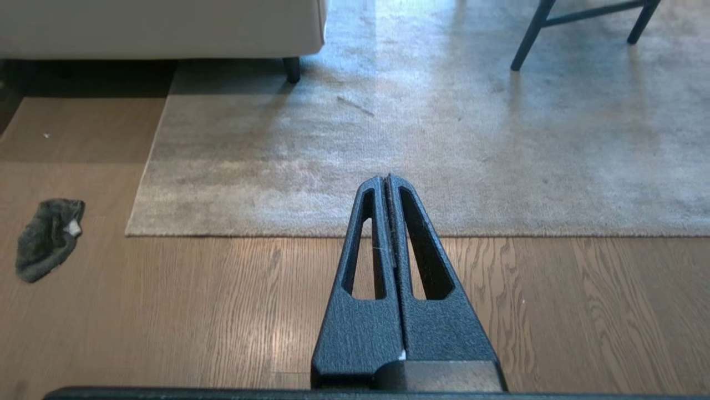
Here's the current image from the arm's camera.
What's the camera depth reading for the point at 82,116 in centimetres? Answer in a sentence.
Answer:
From the viewpoint of this photo, the point at 82,116 is 93.3cm away.
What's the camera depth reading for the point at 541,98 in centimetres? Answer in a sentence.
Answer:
From the viewpoint of this photo, the point at 541,98 is 93.7cm away.
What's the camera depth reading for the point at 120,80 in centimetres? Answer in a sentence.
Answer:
From the viewpoint of this photo, the point at 120,80 is 98.5cm away.
